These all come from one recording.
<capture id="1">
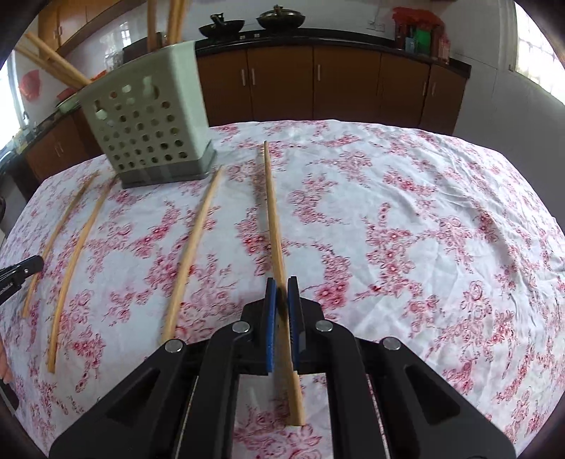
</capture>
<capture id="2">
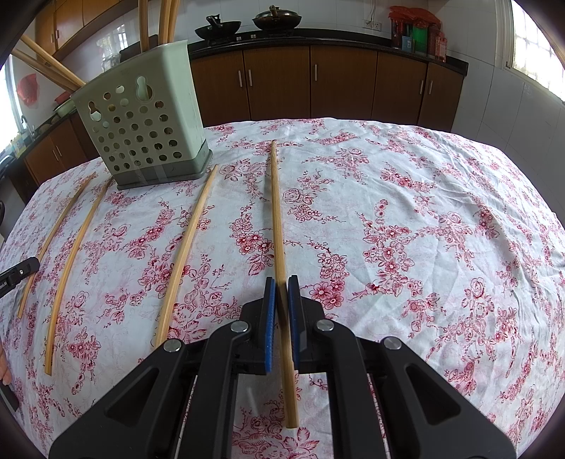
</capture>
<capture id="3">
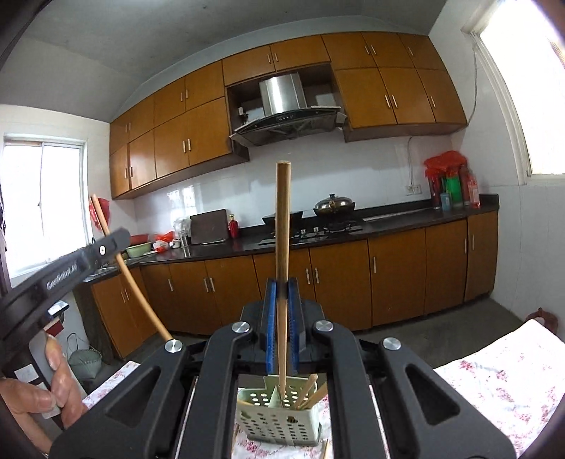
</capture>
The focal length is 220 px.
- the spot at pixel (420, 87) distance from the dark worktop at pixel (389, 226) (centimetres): 122
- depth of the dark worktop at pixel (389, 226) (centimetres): 132
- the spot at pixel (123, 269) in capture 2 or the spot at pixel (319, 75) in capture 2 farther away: spot at pixel (319, 75) in capture 2
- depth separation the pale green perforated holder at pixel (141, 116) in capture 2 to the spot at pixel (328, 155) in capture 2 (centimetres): 8
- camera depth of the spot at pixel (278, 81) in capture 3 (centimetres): 148
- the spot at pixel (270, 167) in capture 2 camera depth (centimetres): 22
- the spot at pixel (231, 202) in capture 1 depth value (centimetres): 19
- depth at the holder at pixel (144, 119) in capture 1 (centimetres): 16
